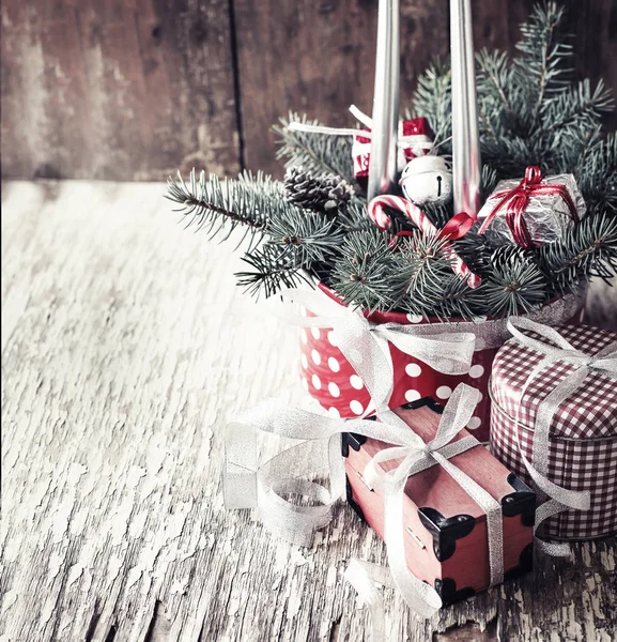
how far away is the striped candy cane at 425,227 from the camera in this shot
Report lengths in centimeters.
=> 67.0 cm
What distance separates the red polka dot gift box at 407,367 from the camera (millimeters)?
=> 663 mm
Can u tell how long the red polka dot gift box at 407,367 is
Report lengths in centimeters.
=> 15.1 cm
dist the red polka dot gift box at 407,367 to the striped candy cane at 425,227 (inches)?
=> 2.9 in
